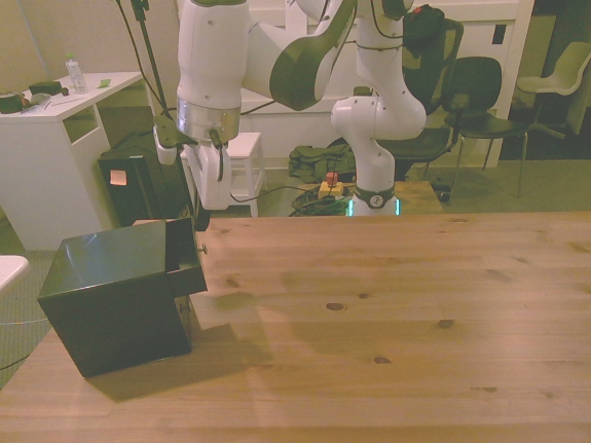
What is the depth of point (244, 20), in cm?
48.9
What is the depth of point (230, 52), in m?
0.49
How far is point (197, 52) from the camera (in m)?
0.48
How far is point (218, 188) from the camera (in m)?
0.54
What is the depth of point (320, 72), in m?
0.54
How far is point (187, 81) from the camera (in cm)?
51.2
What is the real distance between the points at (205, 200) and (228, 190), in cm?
3.5
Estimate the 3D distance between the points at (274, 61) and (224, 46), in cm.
7.6
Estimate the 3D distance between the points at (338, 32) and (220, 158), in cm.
26.7
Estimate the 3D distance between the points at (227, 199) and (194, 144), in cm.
9.5
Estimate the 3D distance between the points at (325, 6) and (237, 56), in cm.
22.2
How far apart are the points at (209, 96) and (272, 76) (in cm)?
9.2
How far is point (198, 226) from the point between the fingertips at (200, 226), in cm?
1.1
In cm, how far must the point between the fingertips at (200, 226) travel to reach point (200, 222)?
1.8
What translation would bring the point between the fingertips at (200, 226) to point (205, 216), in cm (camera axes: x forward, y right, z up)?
-2.3, 1.4, 1.6
